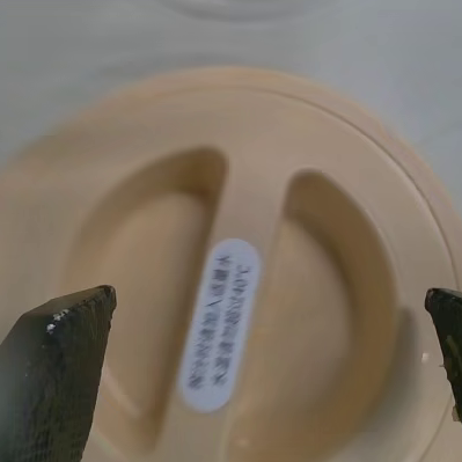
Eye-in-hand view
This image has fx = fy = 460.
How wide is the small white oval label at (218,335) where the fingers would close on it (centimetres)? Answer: 1.2 cm
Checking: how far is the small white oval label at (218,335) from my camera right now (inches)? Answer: 3.9 in
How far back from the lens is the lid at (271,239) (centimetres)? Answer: 10.6 cm
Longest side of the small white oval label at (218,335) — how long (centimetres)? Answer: 3.9 cm
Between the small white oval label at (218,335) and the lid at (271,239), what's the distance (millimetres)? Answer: 25 mm
